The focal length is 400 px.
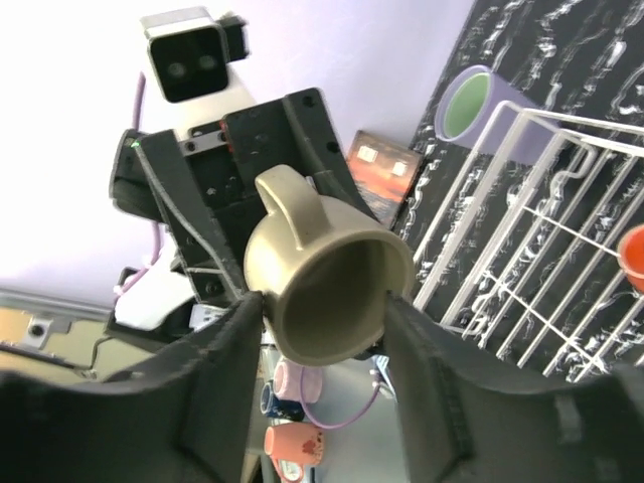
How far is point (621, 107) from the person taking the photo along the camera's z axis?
1.319ft

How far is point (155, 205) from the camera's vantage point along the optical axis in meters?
0.299

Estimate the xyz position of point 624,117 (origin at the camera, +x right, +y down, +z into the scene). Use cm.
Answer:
(30.4, -13.1, 39.7)

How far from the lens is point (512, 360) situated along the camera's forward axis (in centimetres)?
44.5

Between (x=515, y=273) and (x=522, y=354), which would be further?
(x=515, y=273)

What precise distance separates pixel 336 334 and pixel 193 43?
0.566 ft

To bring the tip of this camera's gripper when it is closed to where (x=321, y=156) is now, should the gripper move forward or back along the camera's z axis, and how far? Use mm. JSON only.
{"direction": "forward", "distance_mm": 73}

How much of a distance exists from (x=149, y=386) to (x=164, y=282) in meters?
0.384

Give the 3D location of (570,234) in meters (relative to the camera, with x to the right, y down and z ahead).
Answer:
(0.262, -0.012, 0.419)

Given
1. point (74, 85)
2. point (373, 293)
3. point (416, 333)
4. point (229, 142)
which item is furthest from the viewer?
point (74, 85)

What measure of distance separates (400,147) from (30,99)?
2.083ft

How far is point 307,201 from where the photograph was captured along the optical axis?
0.137m

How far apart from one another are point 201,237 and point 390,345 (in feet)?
0.366

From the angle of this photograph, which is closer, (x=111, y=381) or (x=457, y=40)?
(x=111, y=381)

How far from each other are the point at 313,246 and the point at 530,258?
0.403 meters

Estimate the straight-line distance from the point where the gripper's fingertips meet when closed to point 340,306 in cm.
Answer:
2.8

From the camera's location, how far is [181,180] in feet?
0.671

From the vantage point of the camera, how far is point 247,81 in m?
0.702

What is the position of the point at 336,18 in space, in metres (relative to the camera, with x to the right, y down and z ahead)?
(0.019, -0.401, 0.690)

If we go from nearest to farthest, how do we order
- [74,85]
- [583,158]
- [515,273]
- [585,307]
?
1. [585,307]
2. [583,158]
3. [515,273]
4. [74,85]

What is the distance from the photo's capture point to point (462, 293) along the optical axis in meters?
0.527

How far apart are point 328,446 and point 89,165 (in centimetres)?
69.1

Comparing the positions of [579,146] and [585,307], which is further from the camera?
[579,146]

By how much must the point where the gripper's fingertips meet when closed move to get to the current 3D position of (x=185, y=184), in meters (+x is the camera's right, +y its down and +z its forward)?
(-0.071, -0.051, 0.055)

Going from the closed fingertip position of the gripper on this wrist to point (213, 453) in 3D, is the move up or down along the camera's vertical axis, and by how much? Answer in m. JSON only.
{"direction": "down", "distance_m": 0.023}

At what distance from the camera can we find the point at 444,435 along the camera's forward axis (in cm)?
6.7

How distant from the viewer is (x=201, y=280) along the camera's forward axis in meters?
0.228
